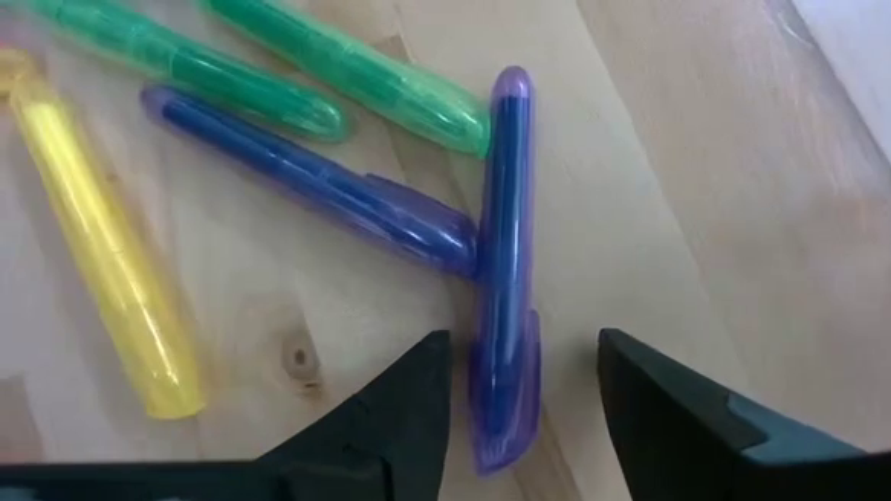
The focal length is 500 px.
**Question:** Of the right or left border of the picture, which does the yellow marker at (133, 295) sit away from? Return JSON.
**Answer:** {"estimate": "right"}

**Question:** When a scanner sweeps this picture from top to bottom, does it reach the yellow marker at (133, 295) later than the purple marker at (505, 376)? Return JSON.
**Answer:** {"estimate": "no"}

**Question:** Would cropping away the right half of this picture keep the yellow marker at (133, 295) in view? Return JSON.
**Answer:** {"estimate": "yes"}

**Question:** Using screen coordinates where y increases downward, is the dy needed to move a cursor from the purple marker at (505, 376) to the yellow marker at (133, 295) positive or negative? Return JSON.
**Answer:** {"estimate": "negative"}

